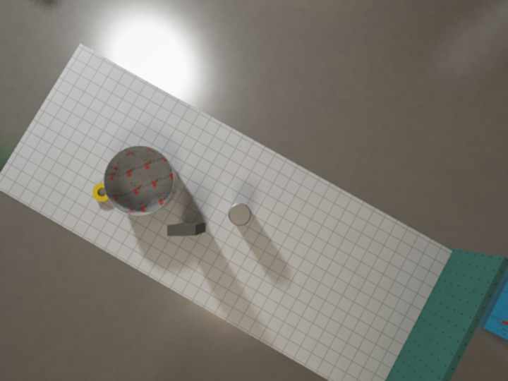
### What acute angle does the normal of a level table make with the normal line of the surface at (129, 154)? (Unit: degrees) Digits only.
84

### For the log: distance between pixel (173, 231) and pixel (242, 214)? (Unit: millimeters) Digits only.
227

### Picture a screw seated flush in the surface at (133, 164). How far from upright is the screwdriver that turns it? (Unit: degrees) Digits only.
1

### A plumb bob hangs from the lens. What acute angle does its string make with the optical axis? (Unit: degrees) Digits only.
4

